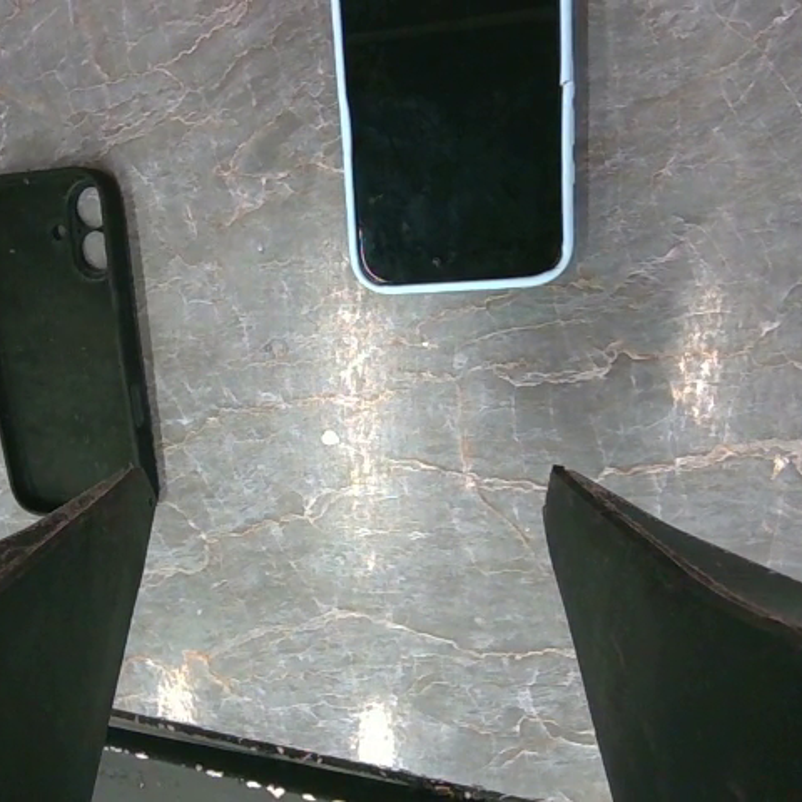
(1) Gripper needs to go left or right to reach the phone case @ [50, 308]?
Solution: It's left for the phone case @ [50, 308].
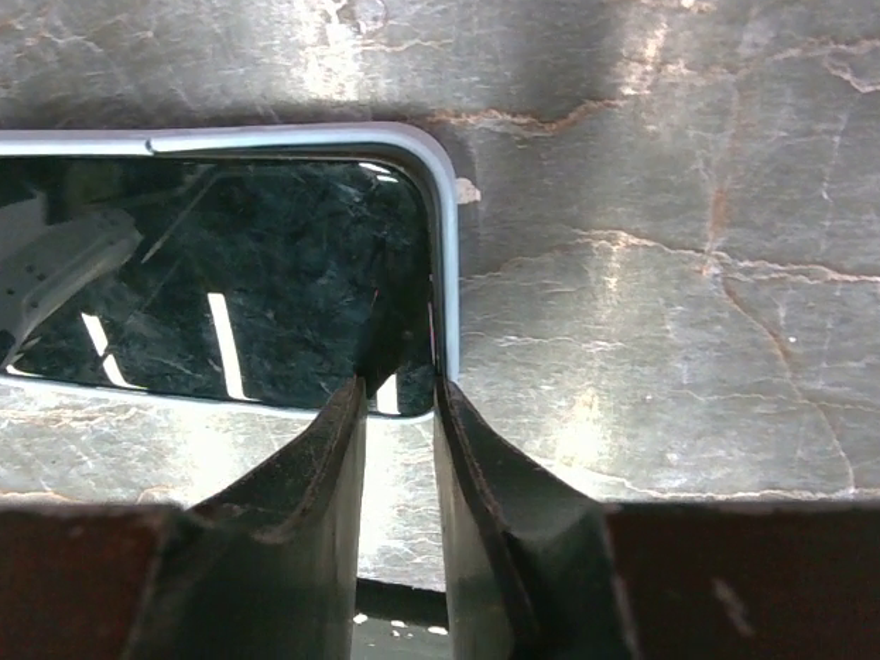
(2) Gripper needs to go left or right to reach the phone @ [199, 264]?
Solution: It's left for the phone @ [199, 264].
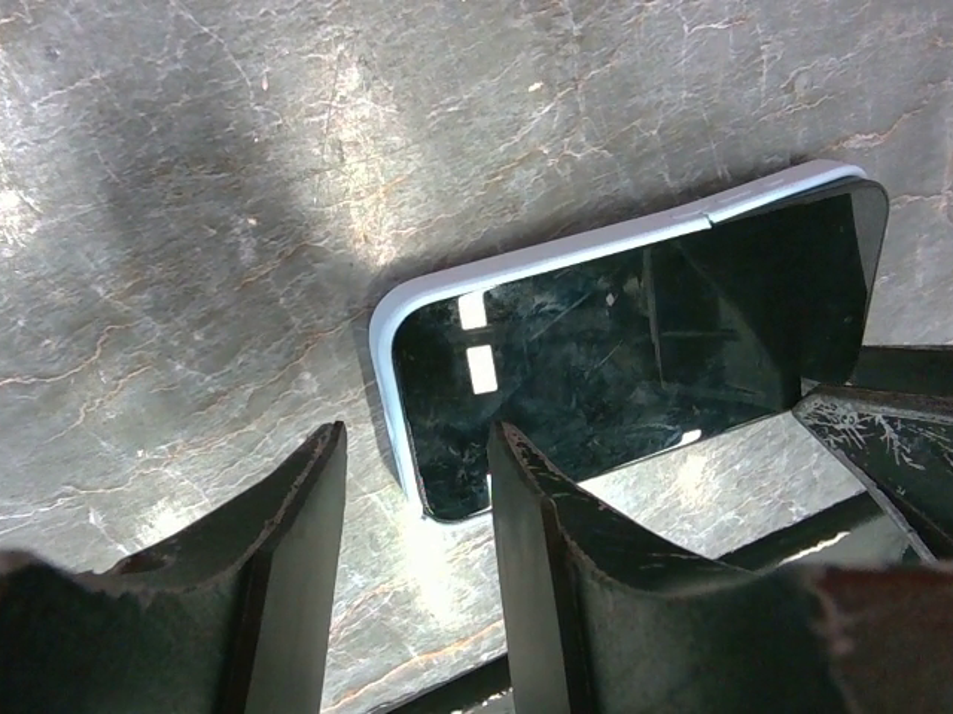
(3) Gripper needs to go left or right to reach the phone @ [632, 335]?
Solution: It's right for the phone @ [632, 335].
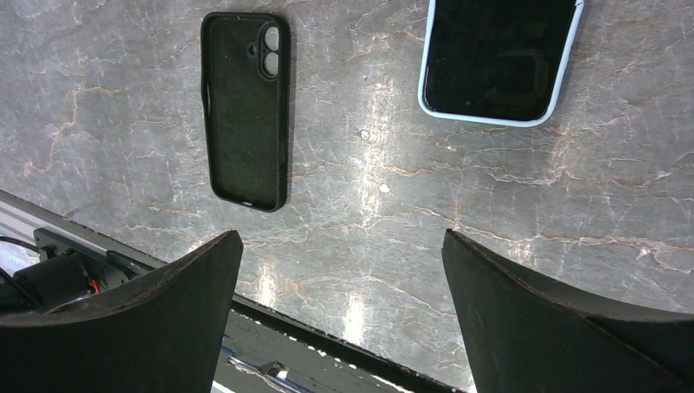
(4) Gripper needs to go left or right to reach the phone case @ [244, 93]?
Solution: It's left for the phone case @ [244, 93].
